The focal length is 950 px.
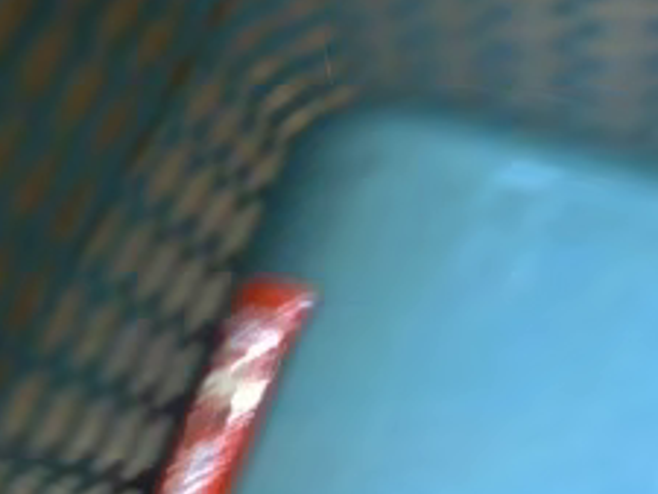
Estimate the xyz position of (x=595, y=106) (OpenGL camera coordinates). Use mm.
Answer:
(109, 58, -389)

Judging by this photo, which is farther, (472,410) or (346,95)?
(346,95)

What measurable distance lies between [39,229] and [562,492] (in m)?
0.23

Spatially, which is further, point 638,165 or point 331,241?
point 331,241

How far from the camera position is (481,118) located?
441 mm

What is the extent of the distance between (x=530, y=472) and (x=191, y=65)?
220 mm

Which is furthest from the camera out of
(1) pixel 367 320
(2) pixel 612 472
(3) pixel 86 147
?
(1) pixel 367 320

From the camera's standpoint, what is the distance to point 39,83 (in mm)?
309

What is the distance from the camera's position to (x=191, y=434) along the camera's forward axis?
436 millimetres

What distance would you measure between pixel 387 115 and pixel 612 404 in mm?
171

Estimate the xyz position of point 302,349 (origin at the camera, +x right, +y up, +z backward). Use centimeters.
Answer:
(-1.2, -4.8, -44.7)

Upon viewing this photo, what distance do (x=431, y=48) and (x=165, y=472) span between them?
22.3cm

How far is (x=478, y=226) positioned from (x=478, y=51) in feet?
0.30

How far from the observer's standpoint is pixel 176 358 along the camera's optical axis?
42.5cm

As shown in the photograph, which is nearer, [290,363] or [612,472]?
[612,472]

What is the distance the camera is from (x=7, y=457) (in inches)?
13.57

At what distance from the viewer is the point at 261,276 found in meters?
0.46

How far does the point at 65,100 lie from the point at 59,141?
14 mm

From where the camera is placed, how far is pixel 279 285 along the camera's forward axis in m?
0.46

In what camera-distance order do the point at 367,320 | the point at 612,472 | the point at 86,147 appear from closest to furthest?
1. the point at 86,147
2. the point at 612,472
3. the point at 367,320

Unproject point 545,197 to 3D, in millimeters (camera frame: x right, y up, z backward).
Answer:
(100, 23, -438)

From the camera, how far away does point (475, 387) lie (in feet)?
1.38

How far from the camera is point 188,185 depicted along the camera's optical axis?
1.310 feet
